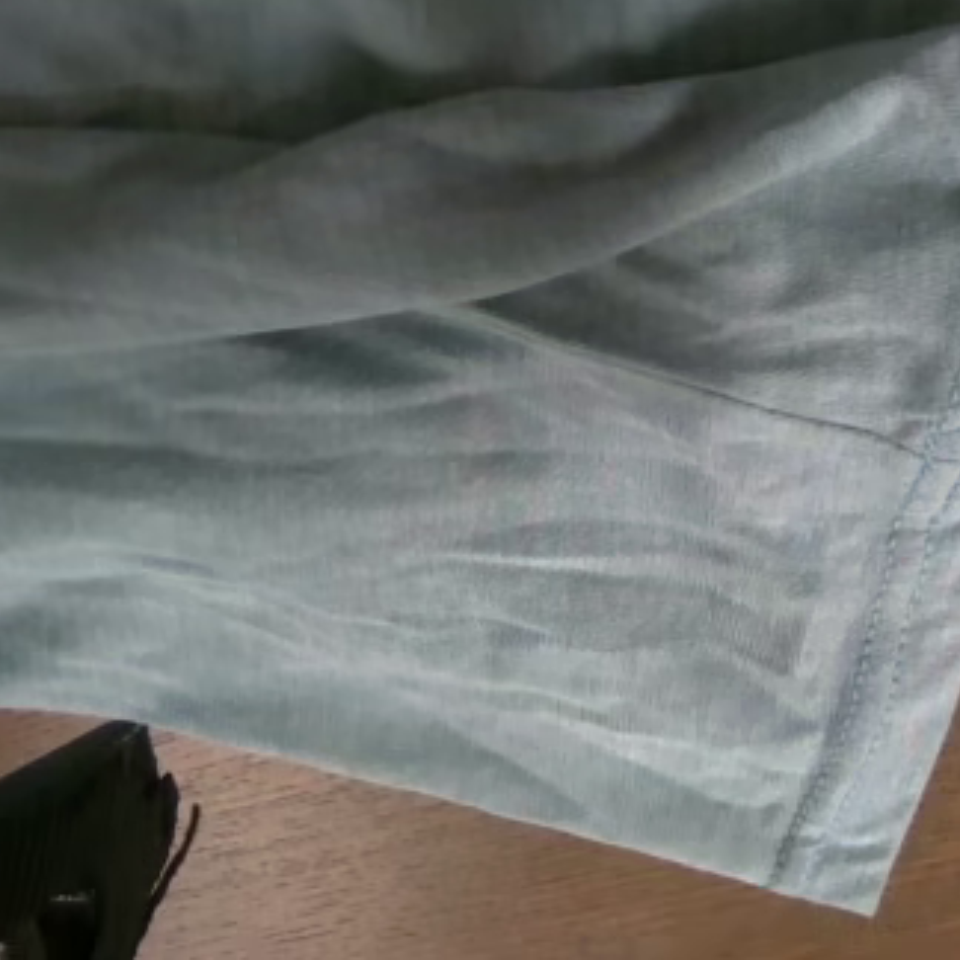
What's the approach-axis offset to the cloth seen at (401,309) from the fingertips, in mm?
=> 80 mm.
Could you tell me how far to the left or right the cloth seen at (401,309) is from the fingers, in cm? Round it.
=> Just about 3 cm to the left.
